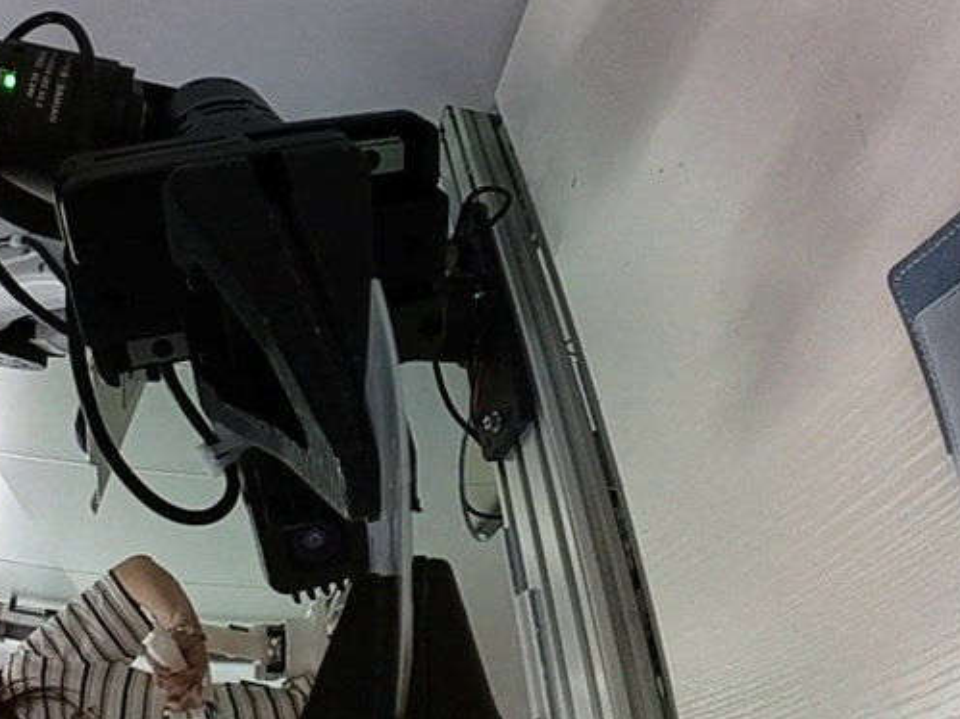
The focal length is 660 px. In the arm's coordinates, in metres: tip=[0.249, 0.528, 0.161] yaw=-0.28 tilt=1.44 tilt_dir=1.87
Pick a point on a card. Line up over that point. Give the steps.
Card: at (389, 435)
Where the gripper would land: (955, 509)
Offset right in the picture ≈ 0.005 m, after correcting for the viewing angle (in raw pixels, the point is left of the landing spot)
Offset up in the picture ≈ 0.026 m
Picture right, in the arm's axes = (cos(yaw), sin(yaw)) = (cos(-0.28), sin(-0.28)) = (0.961, -0.276)
Picture up, in the arm's axes = (-sin(yaw), cos(yaw)) = (0.276, 0.961)
Move = offset right × picture right + offset up × picture up = 0.005 × (0.961, -0.276) + 0.026 × (0.276, 0.961) = (0.012, 0.024) m
Target = tip + move = (0.249, 0.528) + (0.012, 0.024) = (0.261, 0.552) m
Length of the move = √(0.012² + 0.024²) = 0.027 m
Lined up to begin with (within 0.02 m)? 0.027 ≥ 0.02, so no
